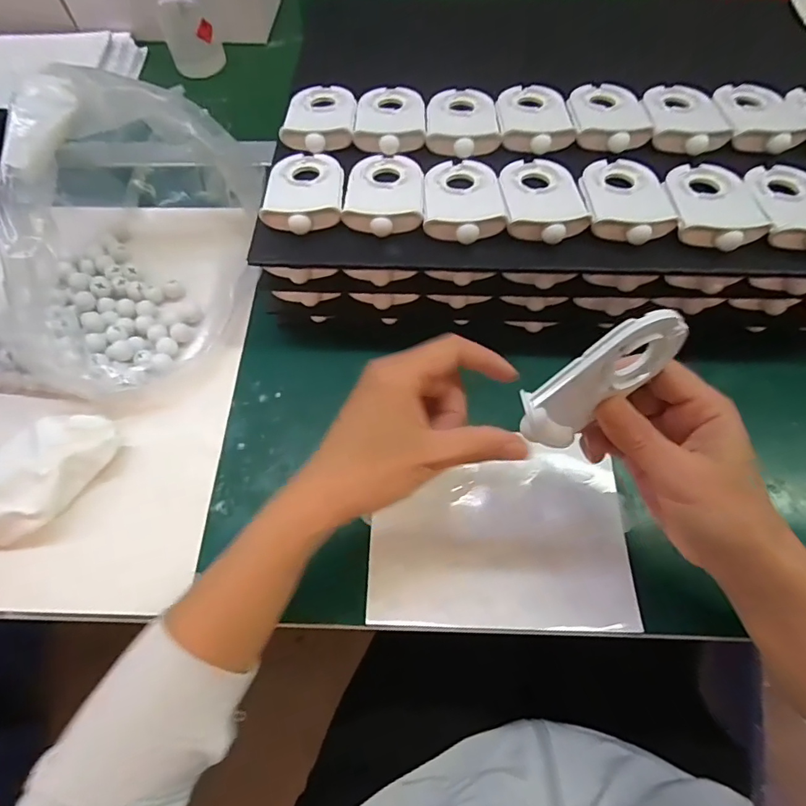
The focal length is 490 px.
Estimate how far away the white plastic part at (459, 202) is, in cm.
36.0
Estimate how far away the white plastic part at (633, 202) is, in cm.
35.7
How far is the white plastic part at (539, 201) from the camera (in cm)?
35.9
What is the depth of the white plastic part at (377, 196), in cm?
36.5
